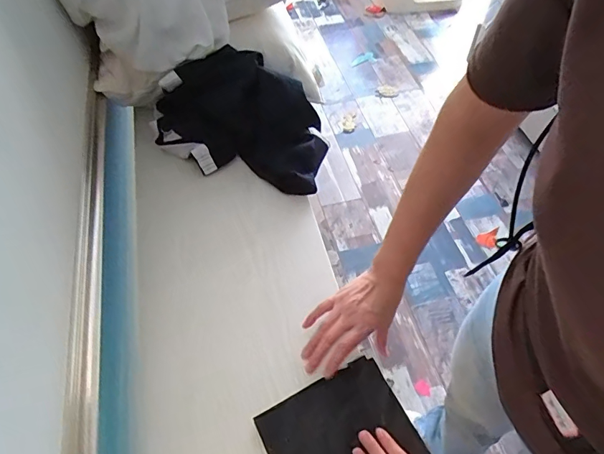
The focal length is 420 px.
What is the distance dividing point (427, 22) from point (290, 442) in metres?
2.370

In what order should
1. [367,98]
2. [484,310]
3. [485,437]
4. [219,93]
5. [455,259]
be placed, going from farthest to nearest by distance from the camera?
[367,98] > [455,259] > [485,437] > [219,93] > [484,310]

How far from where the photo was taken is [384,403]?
52.5 cm

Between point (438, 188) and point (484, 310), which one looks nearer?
point (438, 188)

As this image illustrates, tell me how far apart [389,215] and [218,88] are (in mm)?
1015

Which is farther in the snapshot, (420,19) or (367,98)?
(420,19)

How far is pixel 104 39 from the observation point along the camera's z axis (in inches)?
25.80

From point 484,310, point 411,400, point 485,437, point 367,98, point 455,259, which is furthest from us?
point 367,98

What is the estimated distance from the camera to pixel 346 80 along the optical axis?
2038 millimetres

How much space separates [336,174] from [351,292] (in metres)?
1.153

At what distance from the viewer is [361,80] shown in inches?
80.61

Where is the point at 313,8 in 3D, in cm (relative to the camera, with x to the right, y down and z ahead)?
(6.8, -125.9, 242.2)

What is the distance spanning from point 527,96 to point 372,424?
40.1 centimetres

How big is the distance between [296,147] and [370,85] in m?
1.449

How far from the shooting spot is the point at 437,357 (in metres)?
1.263

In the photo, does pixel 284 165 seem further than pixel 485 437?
No

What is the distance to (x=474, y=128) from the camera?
17.65 inches

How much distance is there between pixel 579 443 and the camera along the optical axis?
324 millimetres

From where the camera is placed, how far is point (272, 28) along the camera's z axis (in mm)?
837

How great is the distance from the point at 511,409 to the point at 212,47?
2.135 feet

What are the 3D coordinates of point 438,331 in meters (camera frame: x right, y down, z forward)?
(0.425, 0.325, 1.308)

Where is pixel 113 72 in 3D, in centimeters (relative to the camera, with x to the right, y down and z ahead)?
(-30.8, -25.2, 68.8)

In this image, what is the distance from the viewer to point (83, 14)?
60.8 cm
